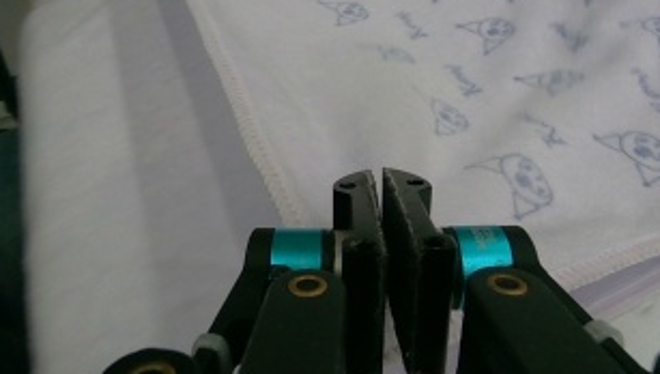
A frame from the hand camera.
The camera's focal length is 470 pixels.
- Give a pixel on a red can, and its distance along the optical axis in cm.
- not in frame
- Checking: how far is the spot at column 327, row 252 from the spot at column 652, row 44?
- ~21.7 cm
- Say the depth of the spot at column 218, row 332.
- ~7.2 cm
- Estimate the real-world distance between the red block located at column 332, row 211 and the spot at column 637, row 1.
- can't see any red block
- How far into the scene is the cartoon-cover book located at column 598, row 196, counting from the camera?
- no cartoon-cover book visible
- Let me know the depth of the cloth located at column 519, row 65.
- ~22.2 cm
